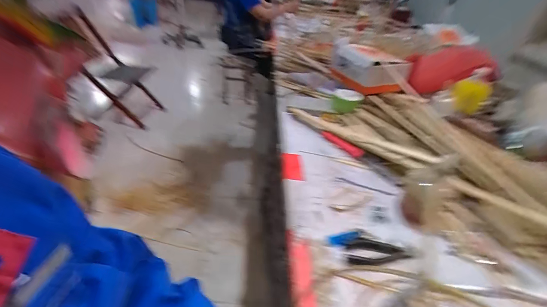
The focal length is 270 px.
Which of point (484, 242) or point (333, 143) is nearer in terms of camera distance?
point (484, 242)

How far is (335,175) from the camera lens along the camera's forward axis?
2.338ft

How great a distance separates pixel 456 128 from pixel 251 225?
3.274 feet

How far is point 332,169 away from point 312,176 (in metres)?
0.058

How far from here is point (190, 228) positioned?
140.2 cm

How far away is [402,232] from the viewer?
1.931 feet

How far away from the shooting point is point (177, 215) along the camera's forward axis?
4.801ft

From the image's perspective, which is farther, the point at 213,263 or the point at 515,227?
the point at 213,263

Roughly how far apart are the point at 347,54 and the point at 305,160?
52.1cm

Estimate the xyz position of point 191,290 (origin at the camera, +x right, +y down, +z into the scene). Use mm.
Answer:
(-107, 179, 351)

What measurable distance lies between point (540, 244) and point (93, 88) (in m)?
2.378

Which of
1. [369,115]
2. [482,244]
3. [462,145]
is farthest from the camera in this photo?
[369,115]

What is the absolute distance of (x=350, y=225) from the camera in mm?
576

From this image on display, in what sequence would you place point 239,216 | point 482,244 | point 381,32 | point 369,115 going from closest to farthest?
1. point 482,244
2. point 369,115
3. point 239,216
4. point 381,32

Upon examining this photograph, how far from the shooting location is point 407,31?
2.174 m

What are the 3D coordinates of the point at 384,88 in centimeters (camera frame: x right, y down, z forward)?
(44.2, -25.7, 107.7)

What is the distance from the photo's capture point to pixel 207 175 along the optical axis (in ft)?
5.656

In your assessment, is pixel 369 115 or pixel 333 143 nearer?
pixel 333 143

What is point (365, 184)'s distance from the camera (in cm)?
69.6

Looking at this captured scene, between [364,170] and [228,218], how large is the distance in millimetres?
941

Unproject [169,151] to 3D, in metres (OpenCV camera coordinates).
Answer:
(-0.718, -0.010, 1.874)

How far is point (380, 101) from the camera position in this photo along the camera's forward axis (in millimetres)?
1003

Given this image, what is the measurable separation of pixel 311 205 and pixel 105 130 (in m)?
1.827
